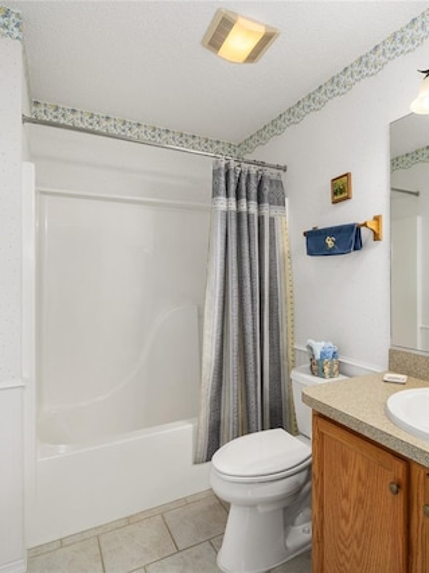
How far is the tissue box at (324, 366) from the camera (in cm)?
180.0
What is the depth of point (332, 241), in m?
1.844
